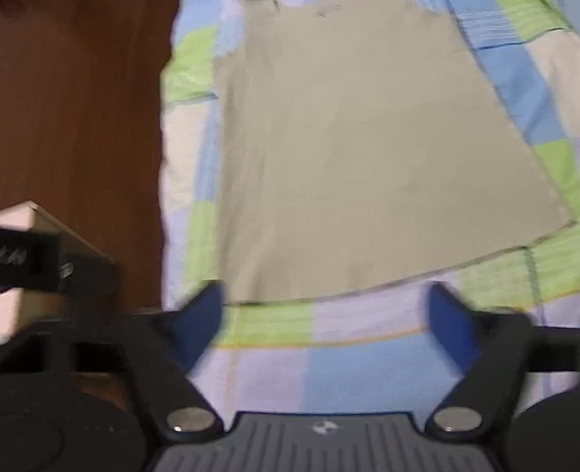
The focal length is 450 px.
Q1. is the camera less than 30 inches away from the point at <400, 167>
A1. Yes

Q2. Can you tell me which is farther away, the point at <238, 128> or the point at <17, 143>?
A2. point at <17, 143>

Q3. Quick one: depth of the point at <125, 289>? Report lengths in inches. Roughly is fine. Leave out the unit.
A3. 47

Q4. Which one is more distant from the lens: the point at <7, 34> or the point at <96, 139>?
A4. point at <7, 34>

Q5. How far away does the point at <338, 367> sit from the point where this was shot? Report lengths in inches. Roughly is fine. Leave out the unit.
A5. 16

